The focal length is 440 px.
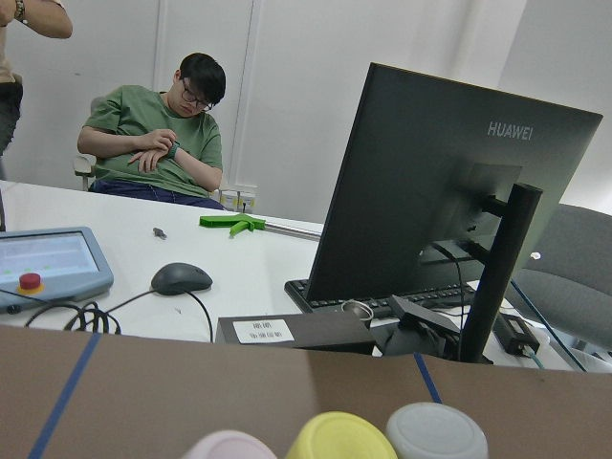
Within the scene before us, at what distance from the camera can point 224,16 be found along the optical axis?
2097mm

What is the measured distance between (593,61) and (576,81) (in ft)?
0.305

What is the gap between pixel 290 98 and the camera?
7.525 feet

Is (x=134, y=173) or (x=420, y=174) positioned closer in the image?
(x=420, y=174)

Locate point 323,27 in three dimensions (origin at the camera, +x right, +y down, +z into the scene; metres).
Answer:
(0.082, -0.992, 2.183)

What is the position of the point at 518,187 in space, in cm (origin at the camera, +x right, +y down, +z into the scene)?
(29.3, -5.6, 61.2)

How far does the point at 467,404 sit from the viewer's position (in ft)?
1.714

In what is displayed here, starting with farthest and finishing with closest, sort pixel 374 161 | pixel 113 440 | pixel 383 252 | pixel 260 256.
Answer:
pixel 260 256, pixel 383 252, pixel 374 161, pixel 113 440

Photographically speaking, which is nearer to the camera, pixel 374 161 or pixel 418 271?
pixel 374 161

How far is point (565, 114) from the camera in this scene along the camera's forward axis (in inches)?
27.44

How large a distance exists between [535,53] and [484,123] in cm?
136.0

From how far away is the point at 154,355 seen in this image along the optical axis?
49.8 cm

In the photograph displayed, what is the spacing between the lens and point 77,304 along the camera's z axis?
71.6 centimetres

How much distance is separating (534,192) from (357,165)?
25.8 centimetres

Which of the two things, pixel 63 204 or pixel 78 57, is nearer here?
pixel 63 204

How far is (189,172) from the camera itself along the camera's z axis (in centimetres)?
173.7

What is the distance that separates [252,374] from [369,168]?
277mm

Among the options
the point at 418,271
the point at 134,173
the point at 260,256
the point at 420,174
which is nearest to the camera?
the point at 420,174

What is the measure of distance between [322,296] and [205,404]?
0.739ft

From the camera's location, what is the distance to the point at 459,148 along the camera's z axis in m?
0.593

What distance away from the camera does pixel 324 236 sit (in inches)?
22.25

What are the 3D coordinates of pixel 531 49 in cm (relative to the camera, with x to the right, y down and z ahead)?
(84.9, -67.8, 167.1)

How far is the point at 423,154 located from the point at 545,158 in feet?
0.927
